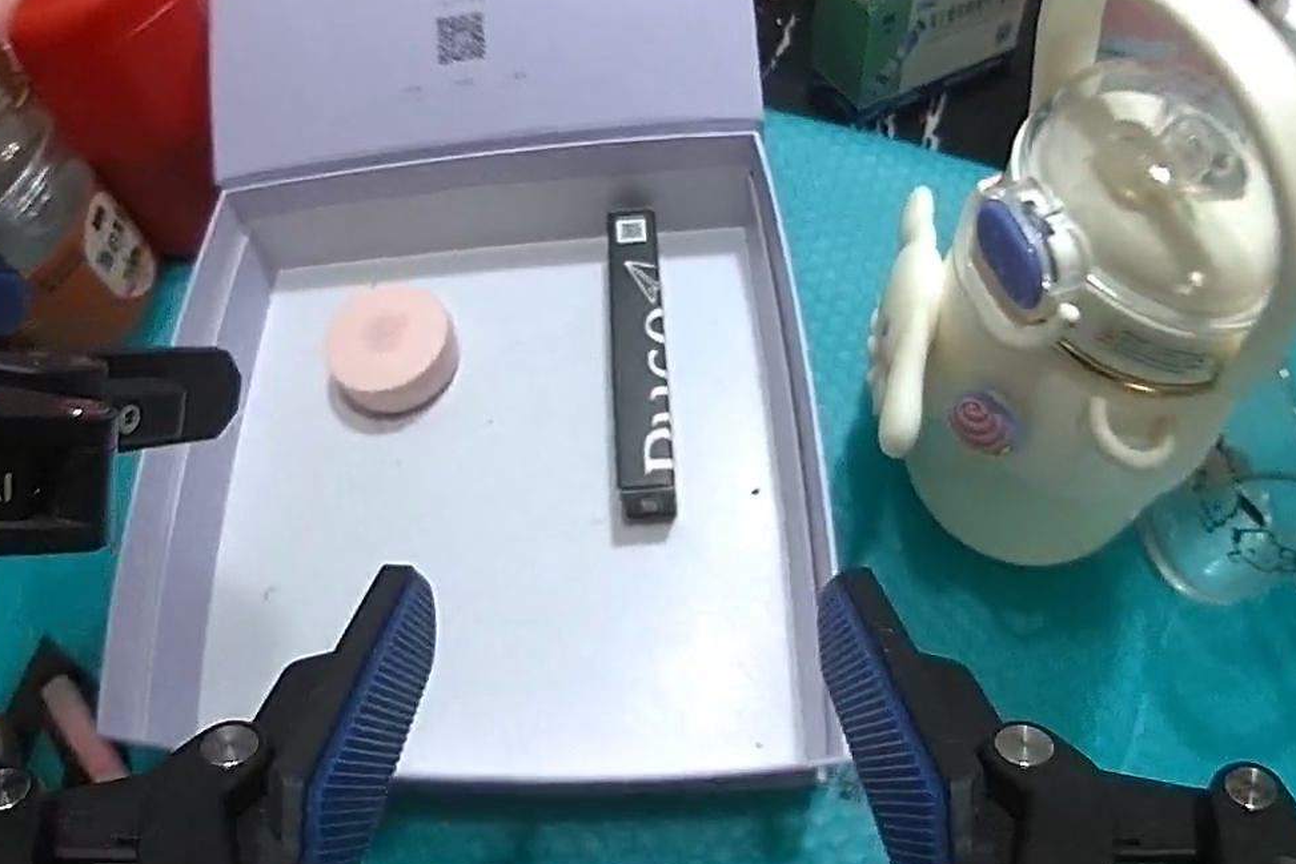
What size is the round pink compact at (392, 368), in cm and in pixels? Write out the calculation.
Physical span ~ 5.4 cm
Edge pixels: (392, 282), (392, 420)
Apparent span = 420 - 282 = 138 px
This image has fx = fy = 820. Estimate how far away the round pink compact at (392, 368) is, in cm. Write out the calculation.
Distance = focal length * physical span / apparent span = 820 * 5.4 / 138 = 32.1 cm
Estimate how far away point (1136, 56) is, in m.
0.162
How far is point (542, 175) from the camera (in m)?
0.311
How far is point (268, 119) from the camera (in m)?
0.300
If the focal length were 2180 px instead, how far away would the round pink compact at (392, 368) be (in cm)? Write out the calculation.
Distance = focal length * physical span / apparent span = 2180 * 5.4 / 138 = 85.3 cm
